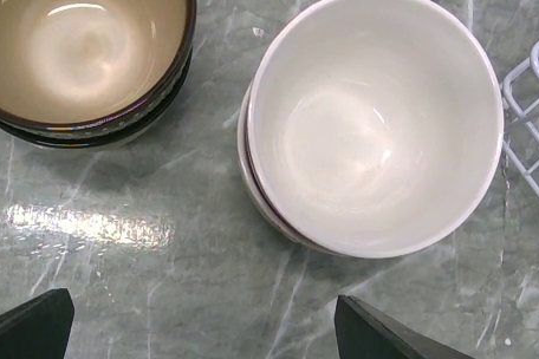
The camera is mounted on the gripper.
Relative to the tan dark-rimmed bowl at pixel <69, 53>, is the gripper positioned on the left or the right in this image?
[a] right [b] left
[a] right
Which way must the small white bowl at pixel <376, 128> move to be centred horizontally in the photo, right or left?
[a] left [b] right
[a] left
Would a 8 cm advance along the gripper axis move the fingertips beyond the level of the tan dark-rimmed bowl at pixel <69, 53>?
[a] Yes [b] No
[b] No
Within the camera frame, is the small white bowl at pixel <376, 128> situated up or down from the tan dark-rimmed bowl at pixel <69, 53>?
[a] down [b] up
[a] down
